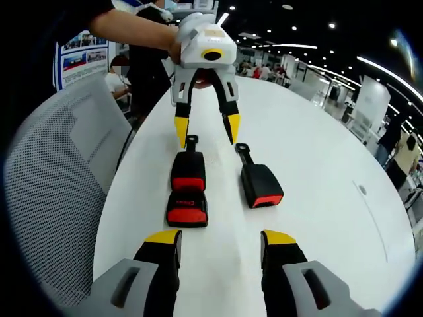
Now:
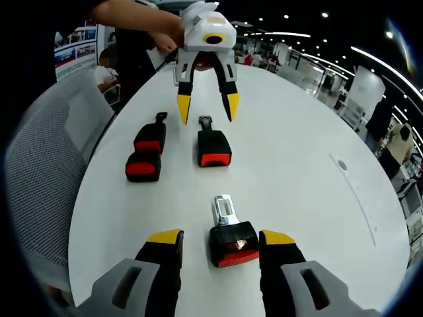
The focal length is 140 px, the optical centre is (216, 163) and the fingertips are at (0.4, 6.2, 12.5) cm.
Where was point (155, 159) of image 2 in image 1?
[200, 200]
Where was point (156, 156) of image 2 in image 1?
[201, 197]
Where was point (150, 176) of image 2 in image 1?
[198, 224]
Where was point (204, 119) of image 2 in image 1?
[241, 147]
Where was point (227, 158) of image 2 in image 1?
[278, 199]
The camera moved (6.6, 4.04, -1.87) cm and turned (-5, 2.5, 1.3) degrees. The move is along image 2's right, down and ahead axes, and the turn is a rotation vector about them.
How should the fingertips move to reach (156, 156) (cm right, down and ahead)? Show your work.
In image 1: (201, 197)
Lens distortion: too large to triangulate
Depth ~ 19.6 cm
Right of the camera ~ -8.9 cm
Down from the camera ~ -1.0 cm
From the fingertips = (right, down, depth) - fingertips = (-8.9, -1.0, 19.6) - (0.4, 6.2, 12.5) = (-9.3, -7.2, 7.1) cm
Between the fingers? no
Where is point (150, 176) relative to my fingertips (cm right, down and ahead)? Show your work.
In image 1: (198, 224)
Lens distortion: too large to triangulate
Depth ~ 18.1 cm
Right of the camera ~ -9.2 cm
Down from the camera ~ 1.8 cm
From the fingertips = (right, down, depth) - fingertips = (-9.2, 1.8, 18.1) - (0.4, 6.2, 12.5) = (-9.6, -4.4, 5.6) cm
Between the fingers? no
